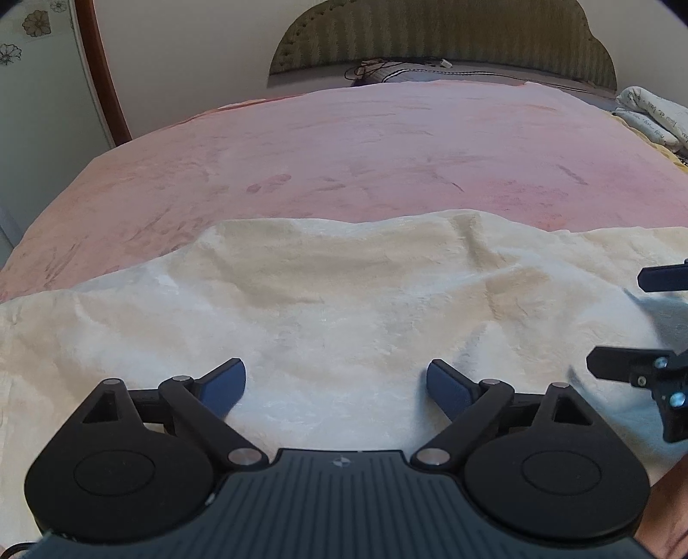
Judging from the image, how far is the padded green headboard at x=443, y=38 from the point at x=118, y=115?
62.4 inches or so.
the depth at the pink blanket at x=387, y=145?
Looks like 13.8 inches.
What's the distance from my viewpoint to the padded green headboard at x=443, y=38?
Maybe 43.1 inches.
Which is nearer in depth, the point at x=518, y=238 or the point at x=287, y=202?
The point at x=518, y=238 is nearer.
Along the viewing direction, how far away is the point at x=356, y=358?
Approximately 6.4 inches.
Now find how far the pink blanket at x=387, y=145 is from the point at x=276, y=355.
~11.4 inches
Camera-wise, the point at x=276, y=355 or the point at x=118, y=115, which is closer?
Pretty sure it's the point at x=276, y=355.
